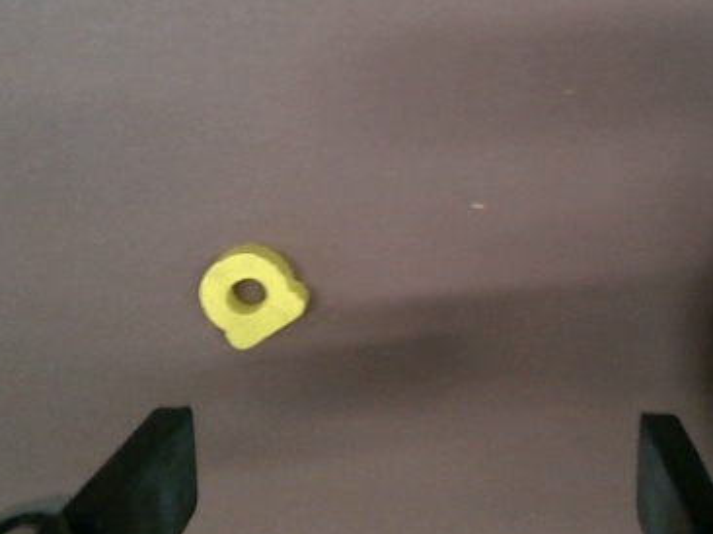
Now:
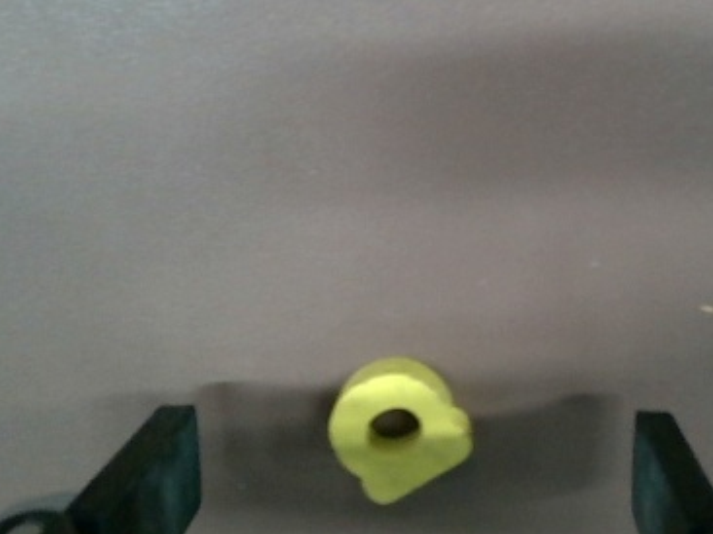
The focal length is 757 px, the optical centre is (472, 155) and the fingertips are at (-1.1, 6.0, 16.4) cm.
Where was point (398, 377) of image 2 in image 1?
[249, 255]
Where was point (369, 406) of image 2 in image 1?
[228, 276]
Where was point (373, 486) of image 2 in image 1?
[234, 336]
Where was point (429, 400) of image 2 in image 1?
[272, 272]
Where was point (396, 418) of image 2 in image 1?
[251, 287]
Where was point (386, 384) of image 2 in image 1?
[241, 261]
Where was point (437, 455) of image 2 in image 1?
[280, 313]
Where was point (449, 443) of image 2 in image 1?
[288, 304]
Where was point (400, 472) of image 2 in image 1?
[253, 326]
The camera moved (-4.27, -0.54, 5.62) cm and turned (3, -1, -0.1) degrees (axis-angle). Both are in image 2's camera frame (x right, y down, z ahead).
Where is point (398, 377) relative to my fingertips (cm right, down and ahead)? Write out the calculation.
Match in image 1: (249, 255)
Lens distortion: small
Without the rotation = (249, 255) rotated by (-3, 1, 0.1) degrees = (261, 295)
Disparity in x = 261 - 398 = -137 px
Pixels from centre = 261 - 472 = -211 px
Depth = (focal length * move right - pixels from centre * move ahead) / disparity = (757 * (-4.27) - (-211) * 5.62) / (-137) = (-3232.39 - (-1185.82)) / (-137) = -2046.57 / (-137) = 14.9 cm
Right of the camera = (x - centre x) * depth / focal length = (398 - 472) * 14.9 / 757 = -1.5 cm
Down from the camera = (y - centre y) * depth / focal length = (377 - 155) * 14.9 / 757 = 4.4 cm
Offset = (right, down, depth) - fingertips = (-1.5, 4.4, 14.9) - (-1.1, 6.0, 16.4) = (-0.4, -1.6, -1.5) cm
Between the fingers? maybe
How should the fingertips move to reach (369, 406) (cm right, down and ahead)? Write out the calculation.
Match in image 1: (228, 276)
Lens distortion: small
Without the rotation = (228, 276) rotated by (-3, 1, 0.1) degrees = (240, 316)
Disparity in x = 240 - 369 = -129 px
Pixels from centre = 240 - 472 = -232 px
Depth = (focal length * move right - pixels from centre * move ahead) / disparity = (757 * (-4.27) - (-232) * 5.62) / (-129) = (-3232.39 - (-1303.84)) / (-129) = -1928.55 / (-129) = 14.9 cm
Right of the camera = (x - centre x) * depth / focal length = (369 - 472) * 14.9 / 757 = -2.0 cm
Down from the camera = (y - centre y) * depth / focal length = (406 - 155) * 14.9 / 757 = 4.9 cm
Offset = (right, down, depth) - fingertips = (-2.0, 4.9, 14.9) - (-1.1, 6.0, 16.4) = (-0.9, -1.1, -1.5) cm
Between the fingers? maybe
